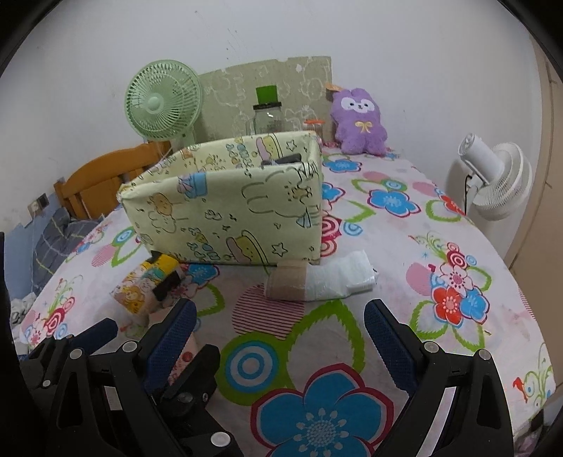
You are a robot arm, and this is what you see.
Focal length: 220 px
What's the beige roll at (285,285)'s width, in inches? approximately 1.2in
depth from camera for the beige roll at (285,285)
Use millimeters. approximately 168mm
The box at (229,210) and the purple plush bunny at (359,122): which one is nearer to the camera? the box
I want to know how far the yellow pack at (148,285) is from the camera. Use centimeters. approximately 16.8cm
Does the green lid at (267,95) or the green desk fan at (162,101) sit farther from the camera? the green lid
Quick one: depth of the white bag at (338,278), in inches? approximately 6.5in
